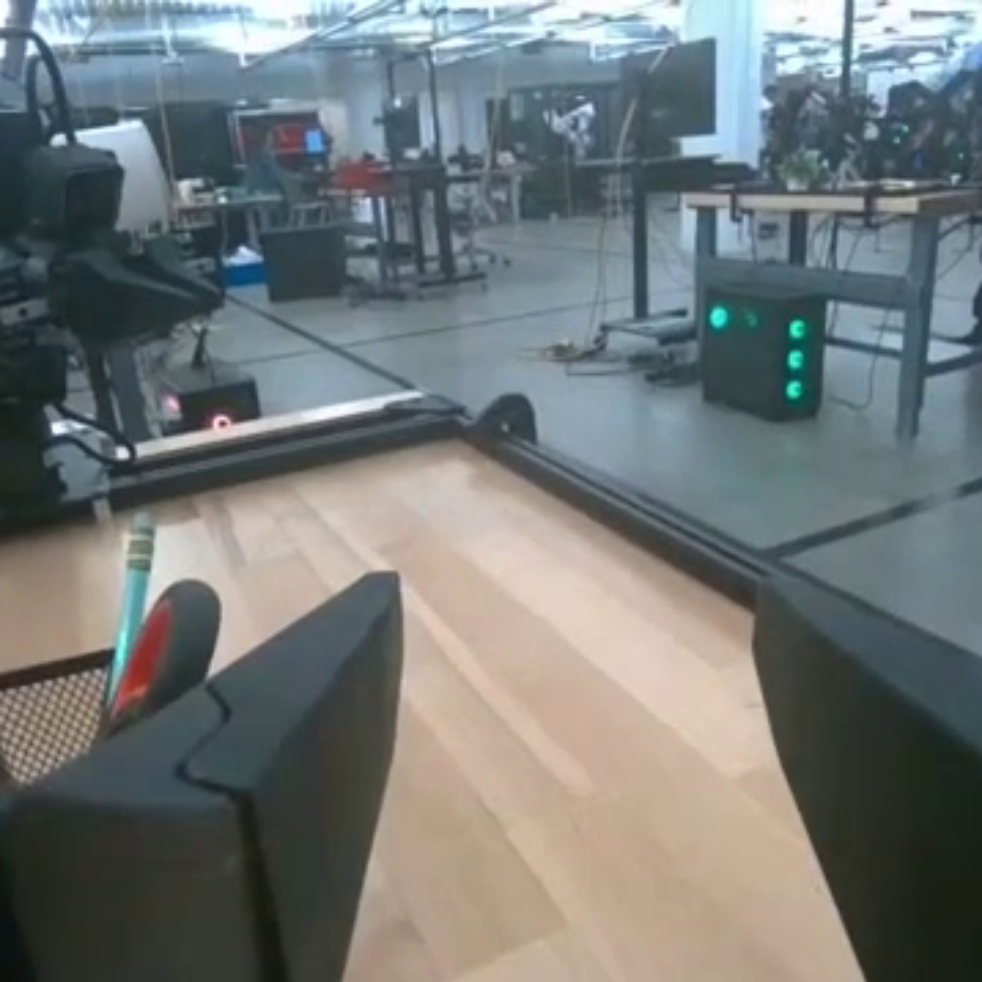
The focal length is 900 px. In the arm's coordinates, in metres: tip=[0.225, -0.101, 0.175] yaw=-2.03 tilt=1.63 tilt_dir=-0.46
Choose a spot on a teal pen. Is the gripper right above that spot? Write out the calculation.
Teal pen: pixel (144, 530)
Spot straight below the gripper: below the picture
Offset right in the picture ≈ -0.135 m
Offset up in the picture ≈ 0.187 m
Picture right, in the arm's axes = (cos(yaw), sin(yaw)) = (cos(-2.03), sin(-2.03)) = (-0.443, -0.896)
Picture up, in the arm's axes = (-sin(yaw), cos(yaw)) = (0.896, -0.443)
Move = offset right * picture right + offset up * picture up = -0.135 * (-0.443, -0.896) + 0.187 * (0.896, -0.443) = (0.227, 0.038) m
Goal = tip + move = (0.225, -0.101) + (0.227, 0.038) = (0.452, -0.063) m
Length of the move = sqrt(0.227^2 + 0.038^2) = 0.230 m
Lined up (within 0.02 m)? 0.230 >= 0.02, so no
